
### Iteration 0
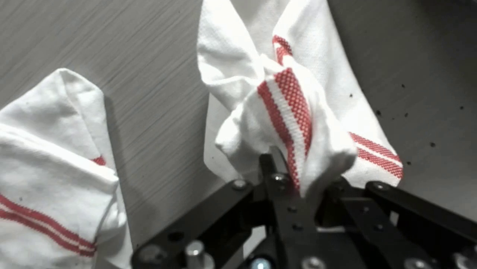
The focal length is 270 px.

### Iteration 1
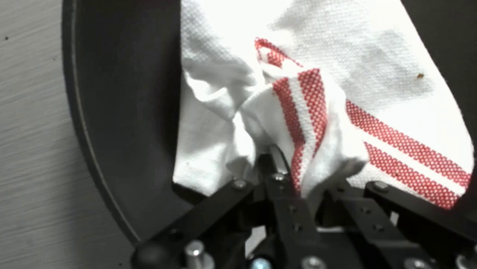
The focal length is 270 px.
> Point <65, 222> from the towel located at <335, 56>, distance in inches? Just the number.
9.3
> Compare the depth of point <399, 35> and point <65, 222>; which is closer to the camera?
point <399, 35>
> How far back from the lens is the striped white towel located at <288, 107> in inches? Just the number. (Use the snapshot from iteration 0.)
5.0
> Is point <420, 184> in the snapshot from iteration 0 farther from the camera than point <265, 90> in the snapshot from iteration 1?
yes
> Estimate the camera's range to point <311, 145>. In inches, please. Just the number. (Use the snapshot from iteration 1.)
5.3
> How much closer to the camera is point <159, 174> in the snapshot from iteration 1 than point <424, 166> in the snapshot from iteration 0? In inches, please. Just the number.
4.0
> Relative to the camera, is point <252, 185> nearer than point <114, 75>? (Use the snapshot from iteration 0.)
yes
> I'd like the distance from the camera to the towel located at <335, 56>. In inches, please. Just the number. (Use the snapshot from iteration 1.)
6.6
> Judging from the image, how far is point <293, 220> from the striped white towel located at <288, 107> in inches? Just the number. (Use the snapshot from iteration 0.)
2.2
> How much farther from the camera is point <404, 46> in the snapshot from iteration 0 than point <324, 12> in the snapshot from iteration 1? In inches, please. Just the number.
3.2
